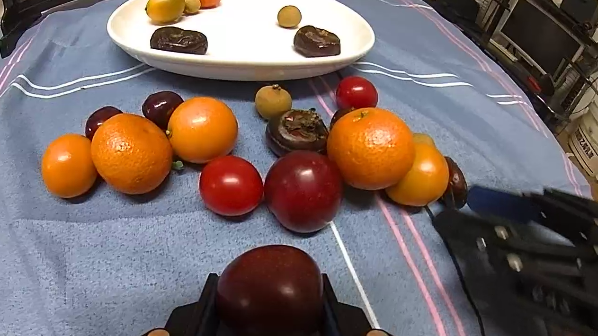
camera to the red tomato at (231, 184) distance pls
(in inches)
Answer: ~5.1 inches
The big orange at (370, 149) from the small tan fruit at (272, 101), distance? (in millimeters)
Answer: ~78 millimeters
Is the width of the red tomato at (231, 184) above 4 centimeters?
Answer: no
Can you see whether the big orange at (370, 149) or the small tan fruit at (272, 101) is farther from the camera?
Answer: the small tan fruit
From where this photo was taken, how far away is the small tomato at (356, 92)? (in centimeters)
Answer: ~19.0 centimeters
